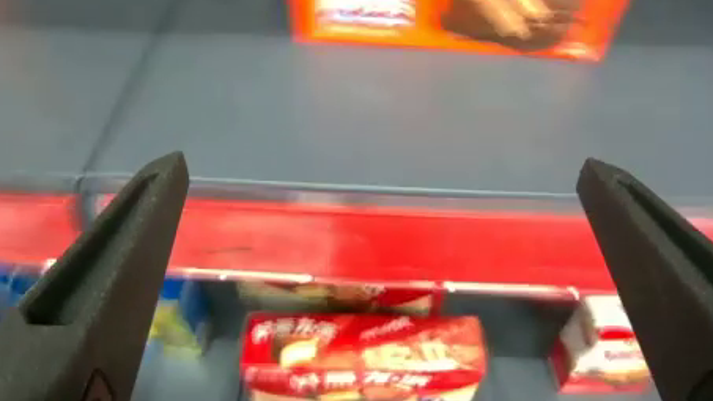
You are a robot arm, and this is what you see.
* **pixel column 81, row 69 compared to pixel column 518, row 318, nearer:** pixel column 81, row 69
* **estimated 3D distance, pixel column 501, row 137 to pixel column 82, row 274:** 21.4 centimeters
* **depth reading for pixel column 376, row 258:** 24.4 centimeters
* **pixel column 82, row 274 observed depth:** 8.6 centimeters
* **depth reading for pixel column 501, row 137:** 25.8 centimeters
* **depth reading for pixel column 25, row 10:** 33.9 centimeters
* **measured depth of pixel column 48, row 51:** 31.2 centimeters
